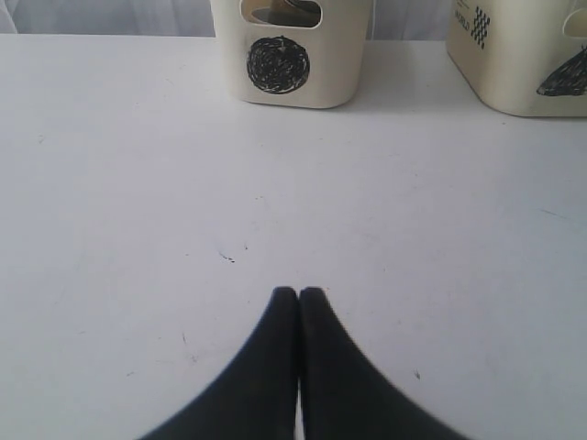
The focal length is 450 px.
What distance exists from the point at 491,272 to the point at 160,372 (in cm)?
23.1

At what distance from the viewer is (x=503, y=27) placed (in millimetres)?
449

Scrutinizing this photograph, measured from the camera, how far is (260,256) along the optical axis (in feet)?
1.08

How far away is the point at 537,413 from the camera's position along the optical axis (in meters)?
0.24

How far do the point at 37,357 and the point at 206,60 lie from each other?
44.4 centimetres

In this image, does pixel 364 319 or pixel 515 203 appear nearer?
pixel 364 319

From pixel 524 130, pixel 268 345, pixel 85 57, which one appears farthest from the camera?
pixel 85 57

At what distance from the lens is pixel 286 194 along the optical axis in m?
0.39

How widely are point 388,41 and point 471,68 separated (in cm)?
18.1

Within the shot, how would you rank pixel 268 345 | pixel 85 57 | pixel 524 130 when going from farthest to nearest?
1. pixel 85 57
2. pixel 524 130
3. pixel 268 345

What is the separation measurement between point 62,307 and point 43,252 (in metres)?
0.06

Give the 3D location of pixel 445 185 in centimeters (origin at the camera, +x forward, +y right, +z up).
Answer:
(40.4, 13.7, 1.3)

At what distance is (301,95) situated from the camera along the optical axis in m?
0.49

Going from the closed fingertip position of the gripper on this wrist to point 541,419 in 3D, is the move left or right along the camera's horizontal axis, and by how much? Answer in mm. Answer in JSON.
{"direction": "right", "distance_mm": 130}

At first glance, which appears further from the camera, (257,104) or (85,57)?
(85,57)

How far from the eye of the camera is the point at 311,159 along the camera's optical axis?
432 mm

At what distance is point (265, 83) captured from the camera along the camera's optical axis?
0.48 m

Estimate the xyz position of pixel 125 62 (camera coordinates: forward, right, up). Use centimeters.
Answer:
(60.0, -22.0, 18.1)

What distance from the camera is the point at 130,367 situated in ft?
0.85

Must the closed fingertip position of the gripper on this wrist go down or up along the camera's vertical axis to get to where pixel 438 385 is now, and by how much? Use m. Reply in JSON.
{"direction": "down", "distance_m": 0.072}

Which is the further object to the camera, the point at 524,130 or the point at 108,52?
the point at 108,52

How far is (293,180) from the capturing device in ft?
1.33

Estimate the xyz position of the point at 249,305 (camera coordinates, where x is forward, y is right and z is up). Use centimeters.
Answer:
(29.5, -2.8, -6.9)

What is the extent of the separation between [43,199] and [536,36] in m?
0.47

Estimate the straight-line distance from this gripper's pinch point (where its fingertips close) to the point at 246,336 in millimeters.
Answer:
168

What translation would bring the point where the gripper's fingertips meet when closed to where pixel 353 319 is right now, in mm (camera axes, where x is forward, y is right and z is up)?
(169, 38, -45)

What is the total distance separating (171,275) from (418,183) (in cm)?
22.8
